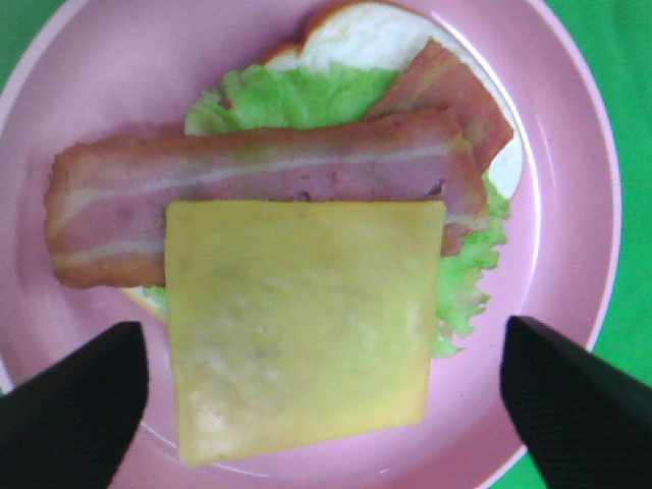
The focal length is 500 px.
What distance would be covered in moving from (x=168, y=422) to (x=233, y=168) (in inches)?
3.87

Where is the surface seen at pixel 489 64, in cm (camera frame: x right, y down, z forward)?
(5.8, -5.5, 17.7)

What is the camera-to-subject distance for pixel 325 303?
0.144 meters

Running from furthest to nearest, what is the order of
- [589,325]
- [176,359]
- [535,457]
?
1. [589,325]
2. [176,359]
3. [535,457]

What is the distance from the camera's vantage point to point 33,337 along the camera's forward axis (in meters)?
0.152

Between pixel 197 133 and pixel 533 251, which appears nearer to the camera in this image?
pixel 197 133

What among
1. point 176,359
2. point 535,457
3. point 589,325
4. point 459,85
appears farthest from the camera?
point 589,325

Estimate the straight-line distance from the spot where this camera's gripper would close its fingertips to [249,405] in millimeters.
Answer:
37

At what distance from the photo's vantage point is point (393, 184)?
0.162 metres

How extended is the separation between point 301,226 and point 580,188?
0.368 ft

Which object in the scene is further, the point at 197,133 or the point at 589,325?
the point at 589,325

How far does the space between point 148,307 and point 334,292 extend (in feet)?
0.198

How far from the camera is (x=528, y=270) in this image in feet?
0.664

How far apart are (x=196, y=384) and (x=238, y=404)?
13 millimetres

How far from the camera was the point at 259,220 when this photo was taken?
0.139 m

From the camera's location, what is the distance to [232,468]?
0.619 ft

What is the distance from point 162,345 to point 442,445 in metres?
0.117

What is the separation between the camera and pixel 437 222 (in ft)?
0.510

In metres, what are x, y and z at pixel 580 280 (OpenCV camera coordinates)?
(0.097, 0.022, 0.193)

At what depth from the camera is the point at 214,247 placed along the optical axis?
0.450 feet

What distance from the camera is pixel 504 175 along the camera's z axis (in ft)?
0.584

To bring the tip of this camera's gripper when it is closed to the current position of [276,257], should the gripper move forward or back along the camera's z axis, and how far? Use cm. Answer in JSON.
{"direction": "forward", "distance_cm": 1.9}

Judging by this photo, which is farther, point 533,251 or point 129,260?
point 533,251

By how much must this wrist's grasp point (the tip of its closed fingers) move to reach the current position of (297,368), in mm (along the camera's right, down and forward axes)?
(-7, 10, 24)

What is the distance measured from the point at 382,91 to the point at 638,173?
0.133m

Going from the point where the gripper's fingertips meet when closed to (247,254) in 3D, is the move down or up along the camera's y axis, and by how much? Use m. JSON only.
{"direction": "up", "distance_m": 0.023}

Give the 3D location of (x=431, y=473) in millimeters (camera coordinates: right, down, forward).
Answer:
(42, 99, 199)
